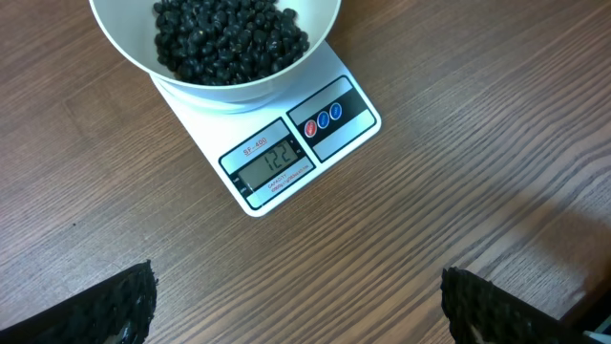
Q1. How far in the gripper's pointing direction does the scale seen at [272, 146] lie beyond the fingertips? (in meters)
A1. around 0.184m

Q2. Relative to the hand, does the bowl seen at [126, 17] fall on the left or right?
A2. left

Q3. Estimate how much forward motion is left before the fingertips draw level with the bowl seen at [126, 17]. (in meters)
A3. around 0.176m

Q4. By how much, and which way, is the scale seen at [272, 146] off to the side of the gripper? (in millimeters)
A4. 29mm to the left

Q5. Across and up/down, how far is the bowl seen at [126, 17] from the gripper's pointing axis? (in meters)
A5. 0.129m to the left and 0.075m up

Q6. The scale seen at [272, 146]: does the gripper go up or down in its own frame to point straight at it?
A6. down

